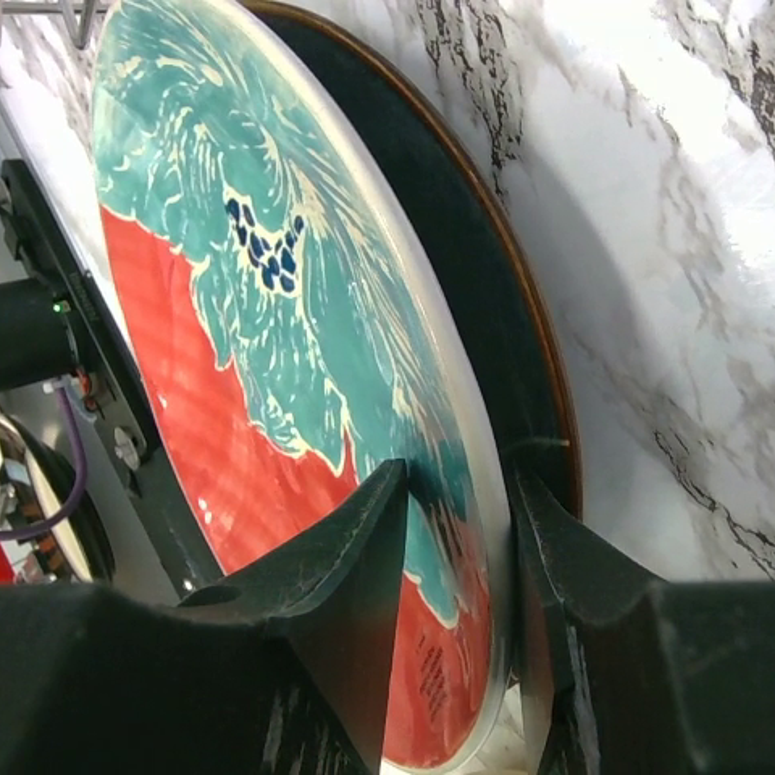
Query: lateral offset of the plate at x=265, y=372 from the gripper fingers?
Result: Laterally, the plate at x=265, y=372 lies away from the gripper tips by 63 mm left.
Query: How far is it, along the gripper's heading, from the fingertips to the plate at x=265, y=372?
Result: The remaining forward travel before the fingers are even with the plate at x=265, y=372 is 56 mm.
